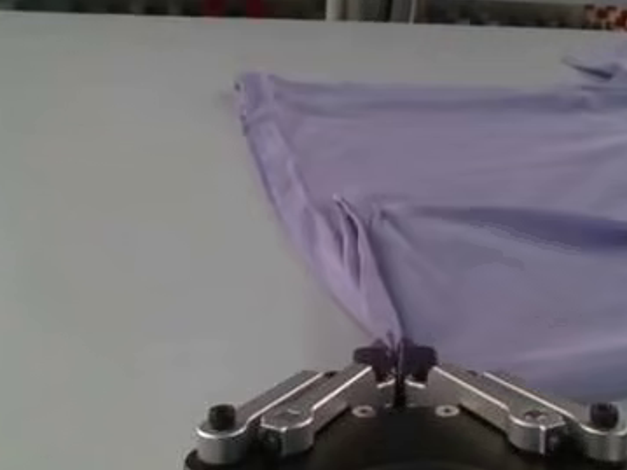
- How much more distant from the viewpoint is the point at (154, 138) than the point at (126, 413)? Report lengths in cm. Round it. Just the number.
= 15
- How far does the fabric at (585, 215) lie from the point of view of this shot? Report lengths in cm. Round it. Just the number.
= 30
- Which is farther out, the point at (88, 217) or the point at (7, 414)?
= point at (88, 217)
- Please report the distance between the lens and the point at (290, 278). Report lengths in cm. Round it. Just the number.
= 26
